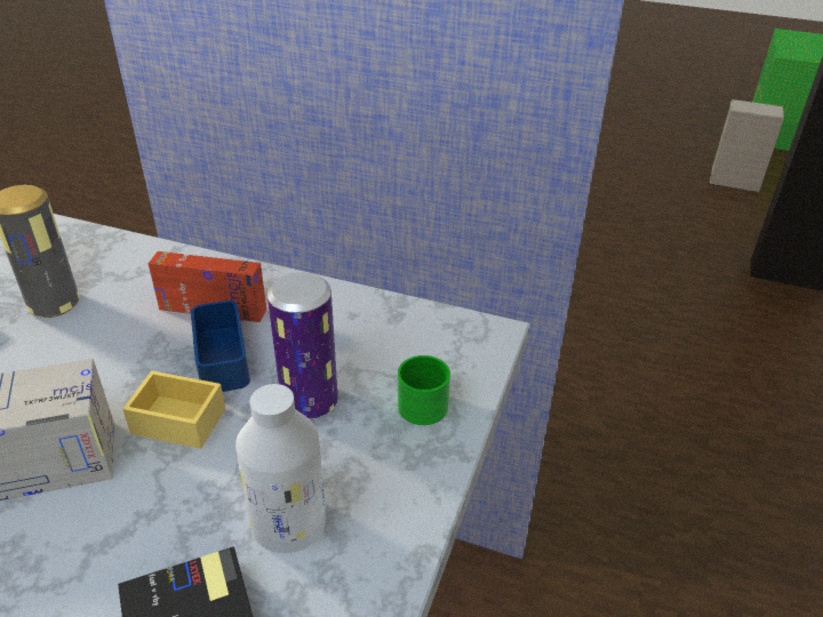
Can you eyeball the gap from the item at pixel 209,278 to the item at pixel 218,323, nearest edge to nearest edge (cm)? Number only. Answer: 1.1
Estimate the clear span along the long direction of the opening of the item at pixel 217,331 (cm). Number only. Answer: 8.9
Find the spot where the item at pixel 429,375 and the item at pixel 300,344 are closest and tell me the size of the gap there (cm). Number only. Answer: 5.6
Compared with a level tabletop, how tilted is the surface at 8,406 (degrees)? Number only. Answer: 0
